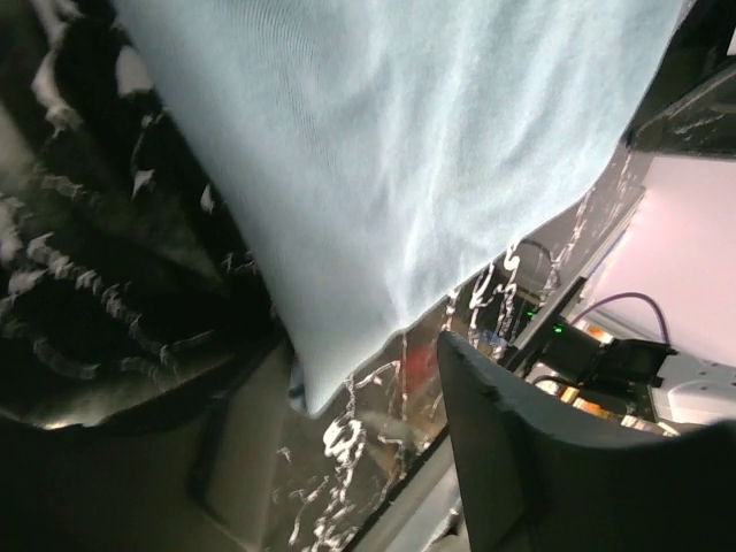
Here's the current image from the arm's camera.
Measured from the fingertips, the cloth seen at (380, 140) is 0.06 m away.
